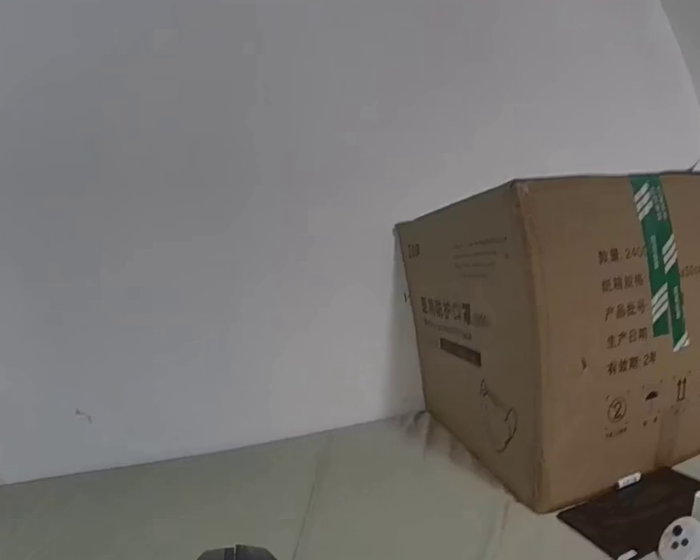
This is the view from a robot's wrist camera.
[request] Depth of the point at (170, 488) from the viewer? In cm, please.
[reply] Its depth is about 88.5 centimetres.
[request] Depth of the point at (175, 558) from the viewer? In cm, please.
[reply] Its depth is about 60.0 centimetres.
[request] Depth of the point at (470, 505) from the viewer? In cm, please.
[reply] Its depth is about 69.2 centimetres.
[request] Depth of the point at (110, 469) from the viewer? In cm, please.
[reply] Its depth is about 104.0 centimetres.
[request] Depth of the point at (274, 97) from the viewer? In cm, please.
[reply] Its depth is about 116.2 centimetres.
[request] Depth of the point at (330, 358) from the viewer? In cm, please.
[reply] Its depth is about 118.5 centimetres.
